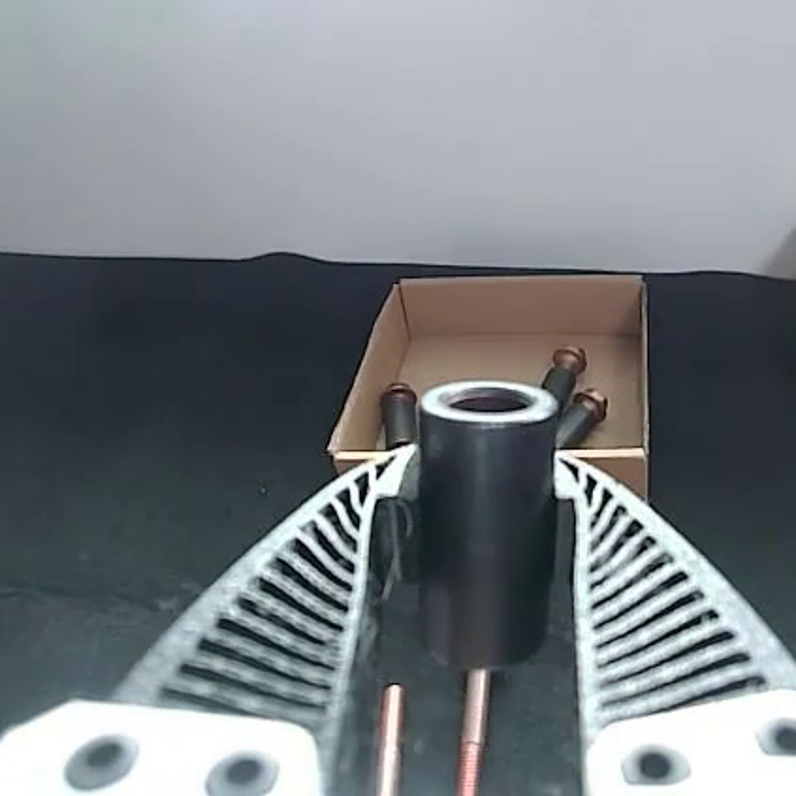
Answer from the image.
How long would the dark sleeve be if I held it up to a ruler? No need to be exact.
0.04 metres
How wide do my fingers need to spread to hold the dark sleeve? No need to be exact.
0.02 metres
